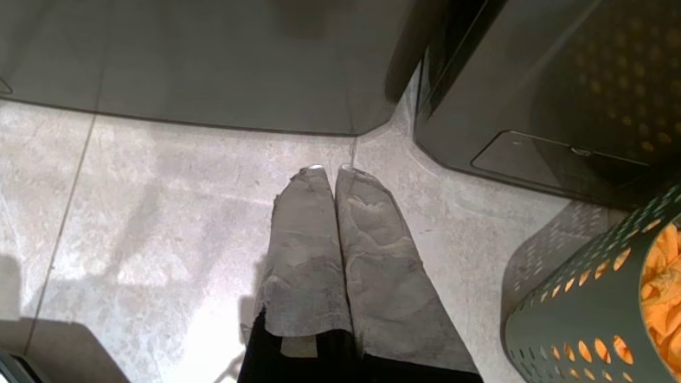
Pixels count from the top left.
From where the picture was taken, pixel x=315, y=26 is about 0.493 m away.
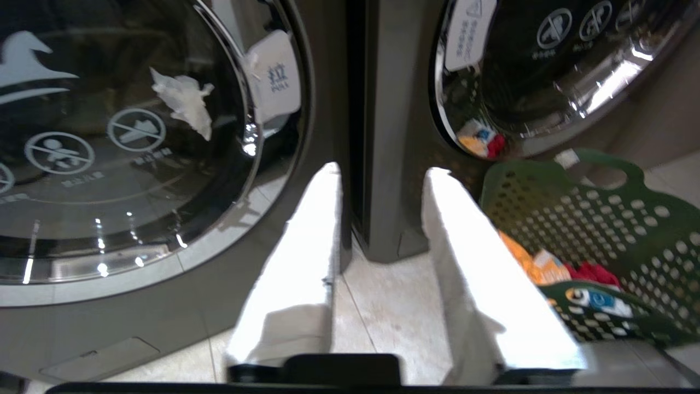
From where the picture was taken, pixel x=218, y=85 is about 0.389 m away.
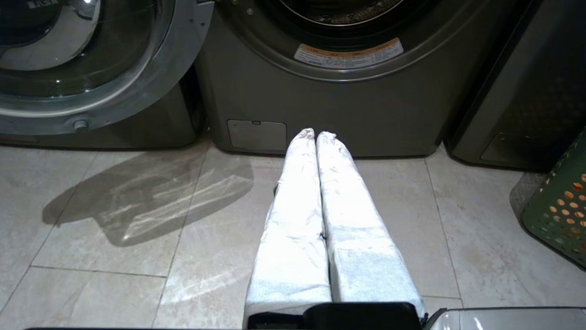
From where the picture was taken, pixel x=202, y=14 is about 0.575 m away.
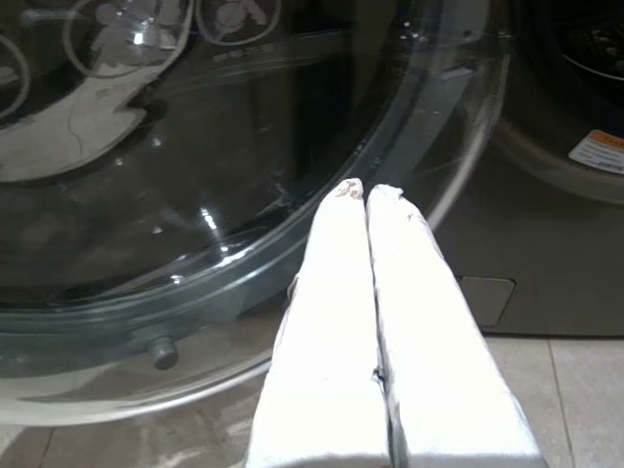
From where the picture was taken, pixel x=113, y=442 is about 0.754 m away.
